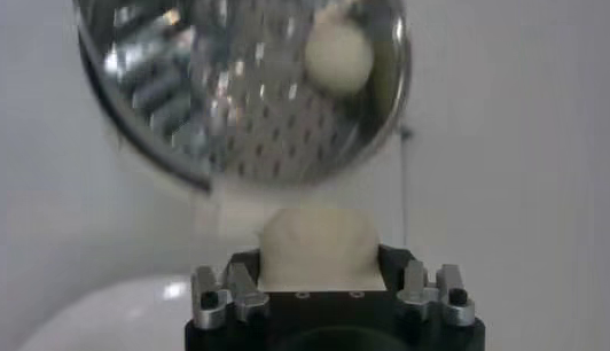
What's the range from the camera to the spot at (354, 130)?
about 39.7 centimeters
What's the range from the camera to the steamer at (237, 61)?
about 36.7 centimeters
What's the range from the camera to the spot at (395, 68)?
about 37.7 centimeters
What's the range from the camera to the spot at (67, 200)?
about 41.4 centimeters
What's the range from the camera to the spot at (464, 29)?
about 64.5 centimeters
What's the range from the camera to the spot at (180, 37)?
about 34.8 centimeters
